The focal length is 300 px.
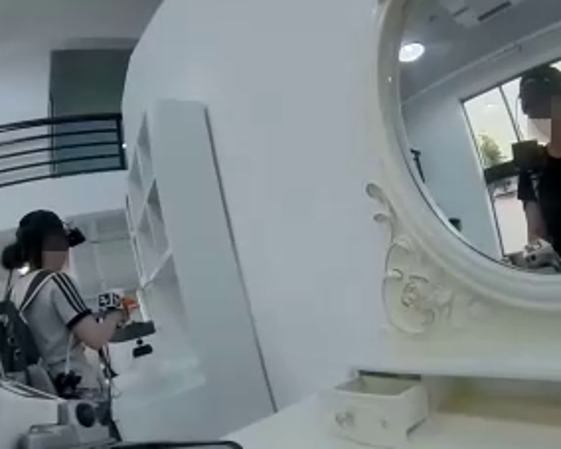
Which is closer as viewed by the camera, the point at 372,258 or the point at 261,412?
the point at 372,258

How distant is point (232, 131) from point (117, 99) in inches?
113.03

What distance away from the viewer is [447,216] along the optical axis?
0.425 metres

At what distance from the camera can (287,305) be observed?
0.853m

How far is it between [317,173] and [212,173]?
1.687 feet

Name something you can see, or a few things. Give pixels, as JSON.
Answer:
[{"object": "backpack", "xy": [4, 341]}]

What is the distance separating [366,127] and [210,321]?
2.511 feet

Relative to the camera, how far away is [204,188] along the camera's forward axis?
3.553 feet

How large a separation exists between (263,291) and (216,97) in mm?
714

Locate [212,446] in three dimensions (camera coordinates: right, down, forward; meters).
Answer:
(-0.039, 0.111, 0.125)

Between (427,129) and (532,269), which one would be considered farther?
(427,129)

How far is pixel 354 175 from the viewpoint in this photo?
625mm

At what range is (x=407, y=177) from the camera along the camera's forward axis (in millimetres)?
495

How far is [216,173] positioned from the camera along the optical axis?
1.117 metres

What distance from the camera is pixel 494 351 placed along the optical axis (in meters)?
0.336

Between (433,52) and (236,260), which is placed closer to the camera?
(433,52)

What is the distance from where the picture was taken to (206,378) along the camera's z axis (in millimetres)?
931

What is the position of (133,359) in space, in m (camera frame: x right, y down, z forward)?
(-1.057, 0.872, 1.853)
